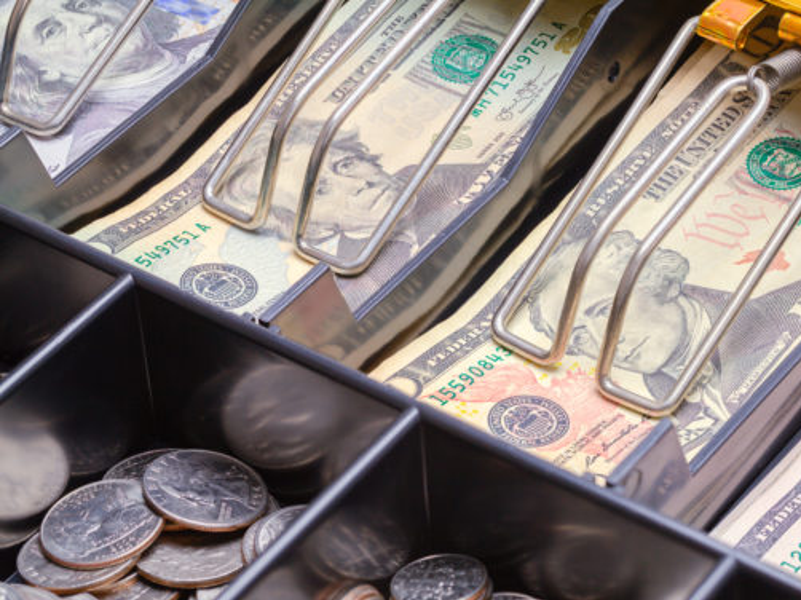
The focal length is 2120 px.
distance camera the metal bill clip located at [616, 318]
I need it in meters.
0.396 m
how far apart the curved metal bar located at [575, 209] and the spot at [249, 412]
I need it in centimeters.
7.6 cm
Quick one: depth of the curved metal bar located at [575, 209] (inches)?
16.3 in
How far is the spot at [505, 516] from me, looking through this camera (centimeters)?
36.8 cm
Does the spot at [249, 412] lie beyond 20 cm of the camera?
yes
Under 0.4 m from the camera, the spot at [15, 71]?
no
